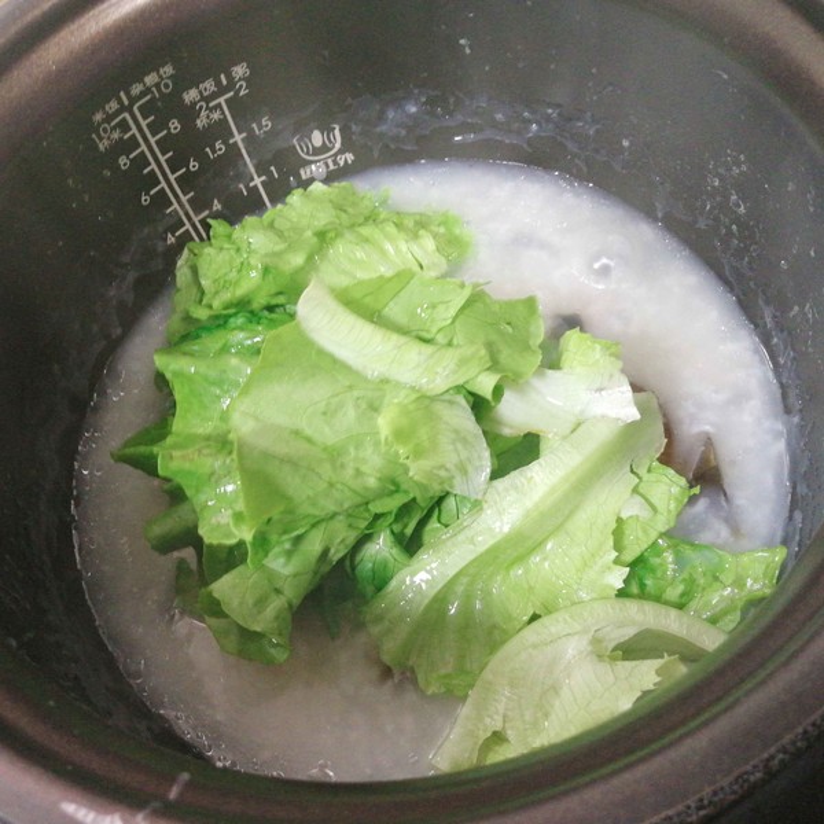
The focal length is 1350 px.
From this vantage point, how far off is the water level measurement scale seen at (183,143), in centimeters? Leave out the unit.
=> 45.7
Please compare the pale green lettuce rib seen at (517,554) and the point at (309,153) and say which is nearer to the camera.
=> pale green lettuce rib seen at (517,554)
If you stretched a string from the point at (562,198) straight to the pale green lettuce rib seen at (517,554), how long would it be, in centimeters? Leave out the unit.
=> 15.4
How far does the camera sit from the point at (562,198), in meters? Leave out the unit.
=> 0.497
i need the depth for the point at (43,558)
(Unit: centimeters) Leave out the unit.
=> 43.2
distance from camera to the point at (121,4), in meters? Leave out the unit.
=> 0.409
